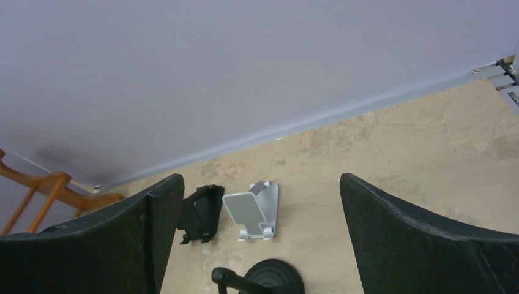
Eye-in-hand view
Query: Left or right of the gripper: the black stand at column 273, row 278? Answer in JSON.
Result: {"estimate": "right"}
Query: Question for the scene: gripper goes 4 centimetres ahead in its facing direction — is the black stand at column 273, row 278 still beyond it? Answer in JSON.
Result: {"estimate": false}
